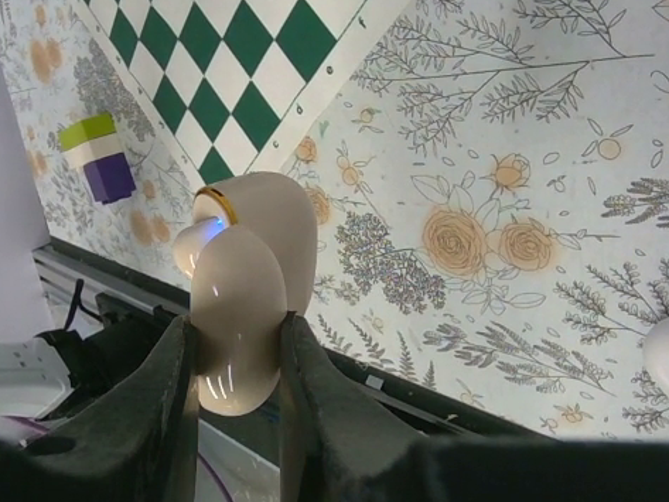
camera to the surface at (88,269) distance pls
Report lengths in millimetres. A rough figure will do. Digits only.
=> 735
Compare the depth of the surface at (399,88) and the surface at (277,473); which is closer to the camera?
=> surface at (399,88)
Between the surface at (47,448) and the surface at (399,88), what's the distance? Report lengths in millimetres. A rough figure will do. Digits only.
=> 306
Tell me if the surface at (393,84) is beyond 490 mm from the camera.
=> no
